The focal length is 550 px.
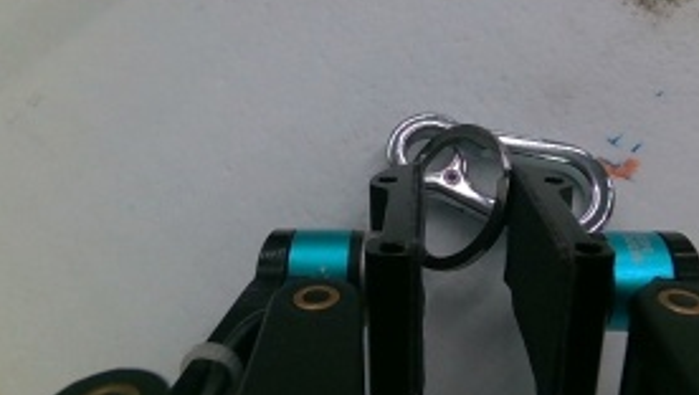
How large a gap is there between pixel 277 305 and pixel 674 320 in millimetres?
48

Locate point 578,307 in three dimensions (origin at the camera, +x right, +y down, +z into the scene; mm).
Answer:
(30, 15, 70)

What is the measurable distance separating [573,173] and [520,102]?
22 millimetres

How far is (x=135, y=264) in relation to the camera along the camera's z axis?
0.133 m

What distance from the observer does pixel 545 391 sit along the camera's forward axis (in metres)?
0.078

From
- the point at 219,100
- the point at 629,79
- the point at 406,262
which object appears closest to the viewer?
the point at 406,262

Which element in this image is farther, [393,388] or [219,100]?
[219,100]

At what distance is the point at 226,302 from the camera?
125 mm

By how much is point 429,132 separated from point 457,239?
24 mm

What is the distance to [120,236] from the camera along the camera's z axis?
0.447ft

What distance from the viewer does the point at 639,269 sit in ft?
0.239

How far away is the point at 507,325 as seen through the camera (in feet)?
0.364

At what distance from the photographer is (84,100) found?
6.00 inches

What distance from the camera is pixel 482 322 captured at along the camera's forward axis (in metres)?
0.112

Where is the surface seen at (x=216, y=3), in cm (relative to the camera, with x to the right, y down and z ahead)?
(-3.6, -5.3, 15.5)

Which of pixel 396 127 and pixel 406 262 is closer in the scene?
pixel 406 262

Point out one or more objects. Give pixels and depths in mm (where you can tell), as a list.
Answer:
- metal clasp (560,158)
- white mat (130,72): 152 mm

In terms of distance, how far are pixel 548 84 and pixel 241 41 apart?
0.080 metres
